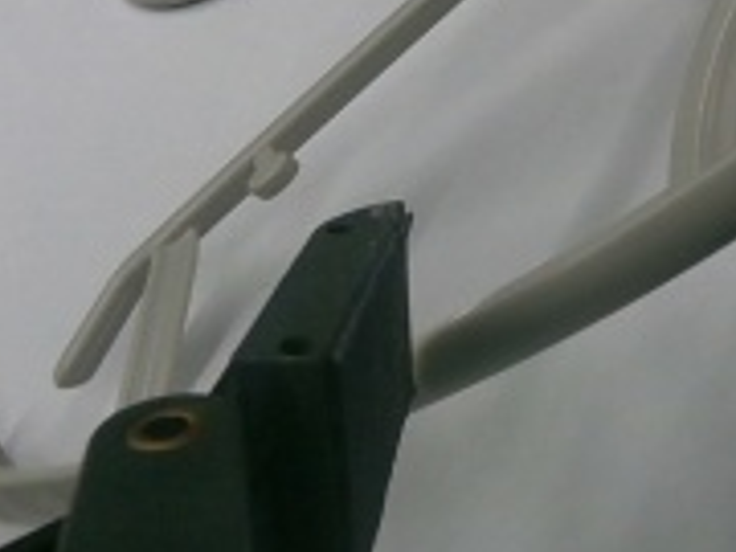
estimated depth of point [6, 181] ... 268 millimetres
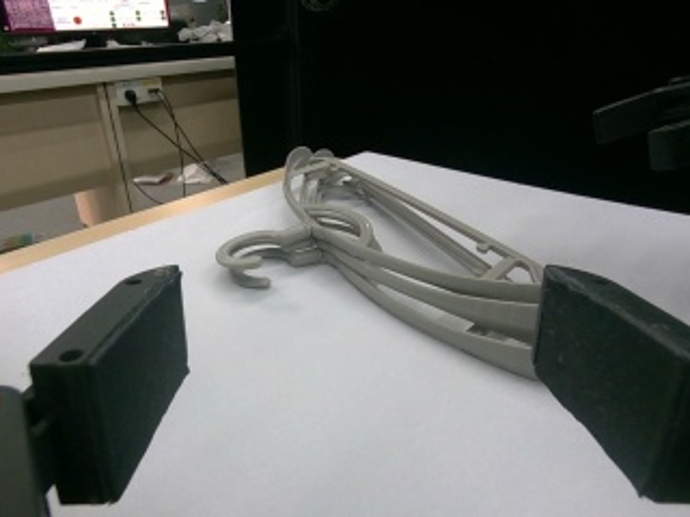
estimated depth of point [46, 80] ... 1323 millimetres
